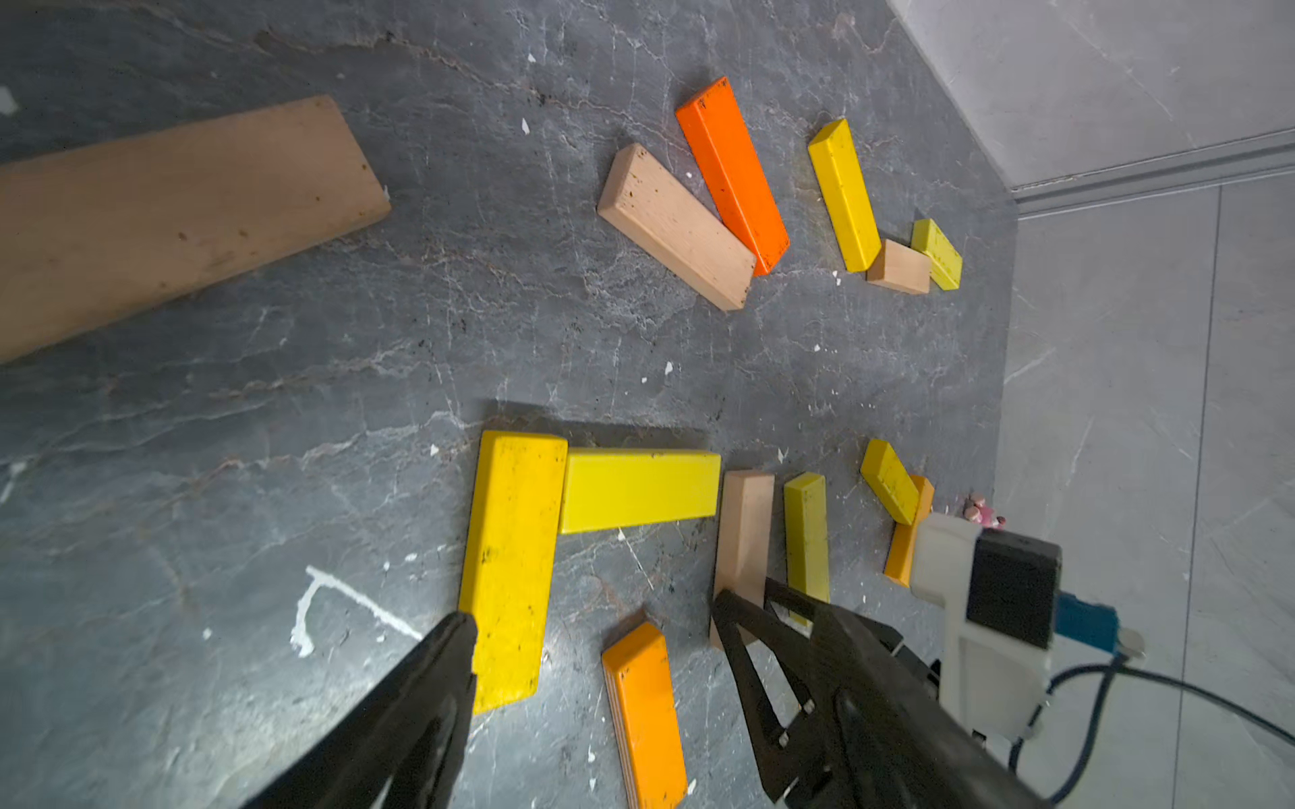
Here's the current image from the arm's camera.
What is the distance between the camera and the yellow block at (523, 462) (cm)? about 16 centimeters
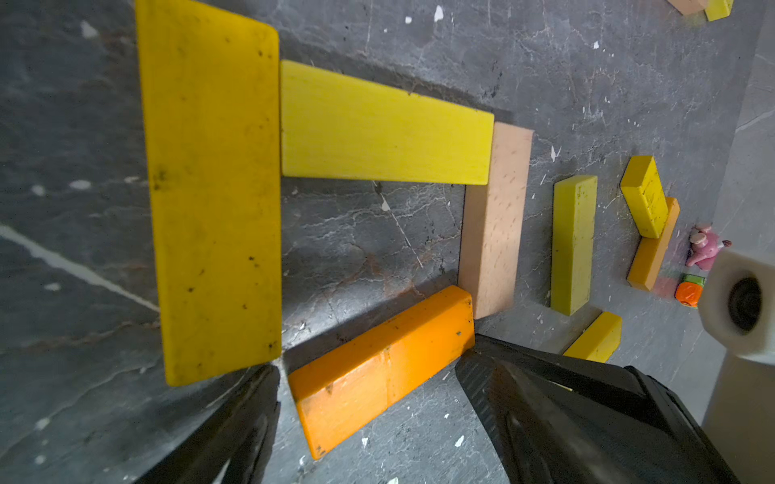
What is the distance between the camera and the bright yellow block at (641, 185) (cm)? about 22 centimeters
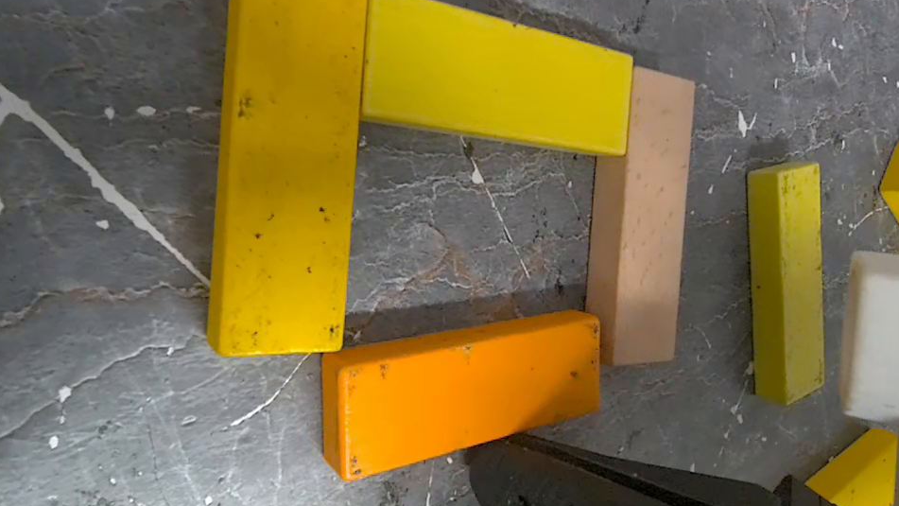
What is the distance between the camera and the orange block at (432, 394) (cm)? about 17 centimeters
